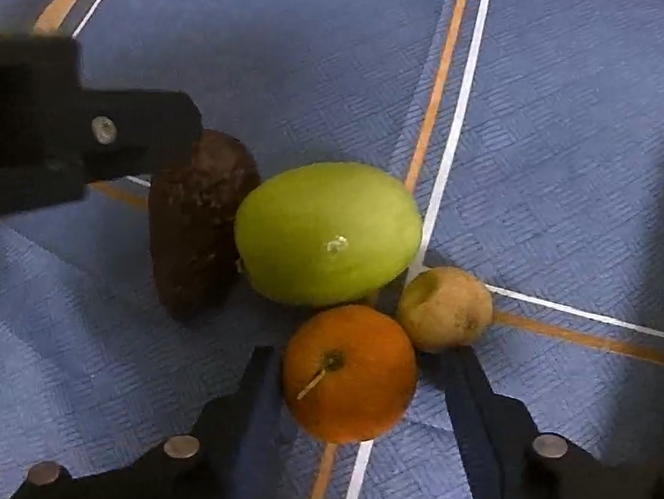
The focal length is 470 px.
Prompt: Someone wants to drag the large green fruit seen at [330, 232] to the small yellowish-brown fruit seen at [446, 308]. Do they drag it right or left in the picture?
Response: right

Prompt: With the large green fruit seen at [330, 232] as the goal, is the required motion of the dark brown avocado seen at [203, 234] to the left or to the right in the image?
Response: right

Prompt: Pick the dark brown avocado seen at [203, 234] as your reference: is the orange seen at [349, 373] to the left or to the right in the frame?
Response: right

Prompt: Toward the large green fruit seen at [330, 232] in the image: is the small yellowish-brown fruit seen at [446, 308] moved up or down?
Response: up

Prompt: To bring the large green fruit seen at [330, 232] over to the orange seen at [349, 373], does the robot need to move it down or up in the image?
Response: down

